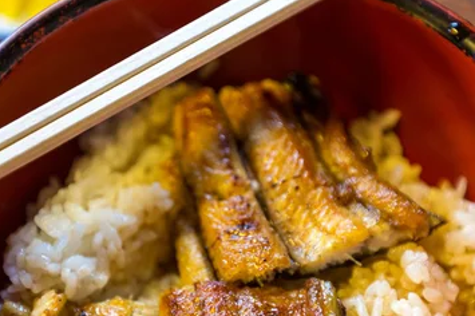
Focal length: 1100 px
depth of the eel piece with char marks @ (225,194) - 304 millimeters
